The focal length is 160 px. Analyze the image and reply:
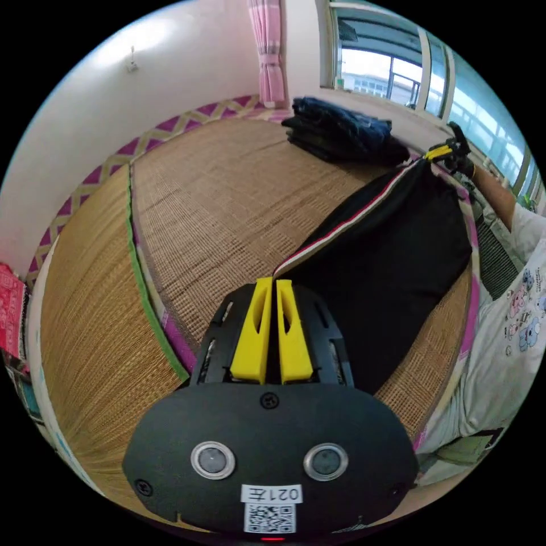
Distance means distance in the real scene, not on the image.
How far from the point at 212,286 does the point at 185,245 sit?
126 millimetres

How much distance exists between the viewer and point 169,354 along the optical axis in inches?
8.01

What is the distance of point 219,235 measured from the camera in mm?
315

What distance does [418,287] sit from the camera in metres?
0.22

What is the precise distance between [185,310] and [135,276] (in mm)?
163

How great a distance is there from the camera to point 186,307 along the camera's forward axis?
24.6cm

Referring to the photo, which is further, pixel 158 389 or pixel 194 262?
pixel 194 262

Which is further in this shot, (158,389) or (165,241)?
(165,241)

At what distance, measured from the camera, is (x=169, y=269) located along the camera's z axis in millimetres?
280

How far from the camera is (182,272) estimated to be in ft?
0.91

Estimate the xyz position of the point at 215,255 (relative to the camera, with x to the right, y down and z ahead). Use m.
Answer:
(-0.116, -0.042, 0.294)

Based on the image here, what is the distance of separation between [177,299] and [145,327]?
83 mm

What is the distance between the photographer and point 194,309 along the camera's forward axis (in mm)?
246

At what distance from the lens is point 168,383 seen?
0.18m

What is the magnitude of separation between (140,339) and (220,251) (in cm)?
22.6

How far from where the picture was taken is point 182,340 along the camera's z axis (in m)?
0.22

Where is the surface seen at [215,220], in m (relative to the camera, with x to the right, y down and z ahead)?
(-0.139, -0.128, 0.336)

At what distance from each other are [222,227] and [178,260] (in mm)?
116

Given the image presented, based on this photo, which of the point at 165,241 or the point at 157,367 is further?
the point at 165,241

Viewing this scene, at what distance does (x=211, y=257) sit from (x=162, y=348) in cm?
18.6

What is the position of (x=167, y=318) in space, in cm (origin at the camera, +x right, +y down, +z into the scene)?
(-18.9, 7.3, 23.6)
